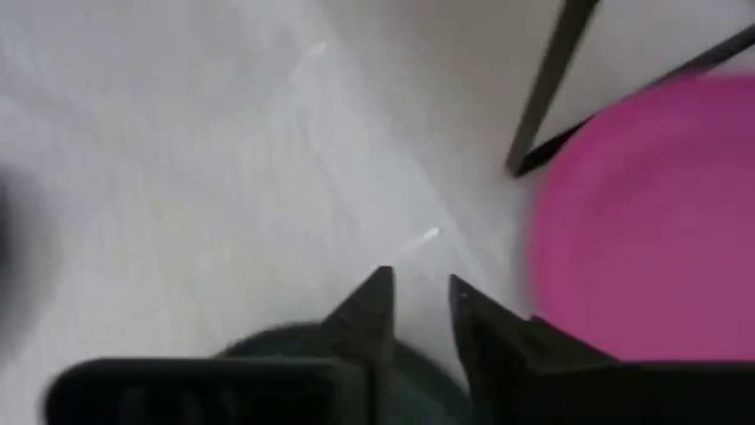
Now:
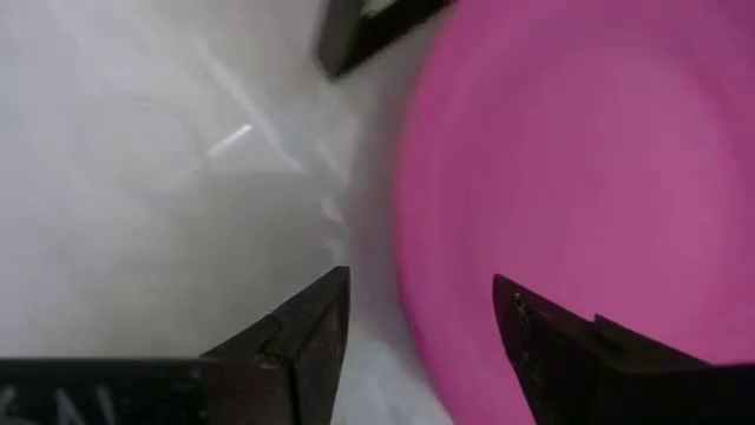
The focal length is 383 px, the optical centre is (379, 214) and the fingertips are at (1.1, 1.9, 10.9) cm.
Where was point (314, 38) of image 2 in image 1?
[506, 156]
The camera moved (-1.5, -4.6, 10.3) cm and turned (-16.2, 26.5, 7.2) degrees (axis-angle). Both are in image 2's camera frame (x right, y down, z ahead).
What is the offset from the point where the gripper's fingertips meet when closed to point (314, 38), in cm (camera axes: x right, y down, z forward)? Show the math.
Match in image 1: (506, 156)
Lens distortion: small
Without the rotation = (506, 156) rotated by (16.2, -26.5, -7.2) degrees = (310, 35)
Disparity in x = 310 - 314 = -4 px, too small to triangulate
Depth ≈ 11.9 cm
Right of the camera = (x - centre x) × depth / focal length = (314 - 379) × 11.9 / 383 = -2.0 cm
Down from the camera = (y - centre y) × depth / focal length = (38 - 214) × 11.9 / 383 = -5.5 cm
From the fingertips = (right, down, depth) - fingertips = (-2.0, -5.5, 11.9) - (1.1, 1.9, 10.9) = (-3.1, -7.4, 1.0) cm
Between the fingers? no
